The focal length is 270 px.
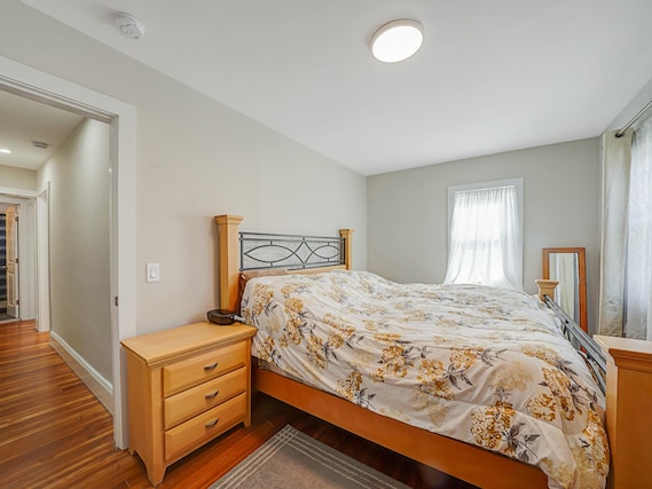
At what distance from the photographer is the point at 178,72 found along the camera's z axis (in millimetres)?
1863

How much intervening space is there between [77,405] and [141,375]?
1.26 metres

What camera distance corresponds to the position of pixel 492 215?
3.58 metres

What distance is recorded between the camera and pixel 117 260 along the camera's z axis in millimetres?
1643

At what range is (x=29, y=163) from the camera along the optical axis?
12.0 ft

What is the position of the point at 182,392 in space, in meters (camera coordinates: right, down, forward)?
(-0.80, 0.82, 1.51)

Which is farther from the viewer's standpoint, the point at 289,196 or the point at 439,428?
the point at 289,196

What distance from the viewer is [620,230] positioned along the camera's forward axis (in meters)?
2.49

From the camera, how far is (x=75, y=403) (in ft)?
7.00

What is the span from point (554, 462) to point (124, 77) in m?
2.83

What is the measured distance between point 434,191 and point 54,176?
16.1 feet

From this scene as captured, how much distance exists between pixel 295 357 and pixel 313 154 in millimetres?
2424

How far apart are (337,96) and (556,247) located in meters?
3.04

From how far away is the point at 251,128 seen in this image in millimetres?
2519

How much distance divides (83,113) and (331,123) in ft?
6.14

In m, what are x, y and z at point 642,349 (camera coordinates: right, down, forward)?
(1.05, 0.35, 0.94)

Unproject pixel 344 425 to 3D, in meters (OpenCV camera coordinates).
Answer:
(0.10, 1.06, 1.61)

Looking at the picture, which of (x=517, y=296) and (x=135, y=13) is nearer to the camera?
(x=135, y=13)

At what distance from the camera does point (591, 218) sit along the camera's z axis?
3116mm

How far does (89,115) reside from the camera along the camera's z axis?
5.22 ft

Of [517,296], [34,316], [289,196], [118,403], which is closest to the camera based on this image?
[118,403]

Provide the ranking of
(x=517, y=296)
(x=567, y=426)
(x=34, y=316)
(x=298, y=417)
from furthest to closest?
(x=34, y=316), (x=517, y=296), (x=298, y=417), (x=567, y=426)

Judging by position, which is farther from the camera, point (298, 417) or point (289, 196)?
point (289, 196)
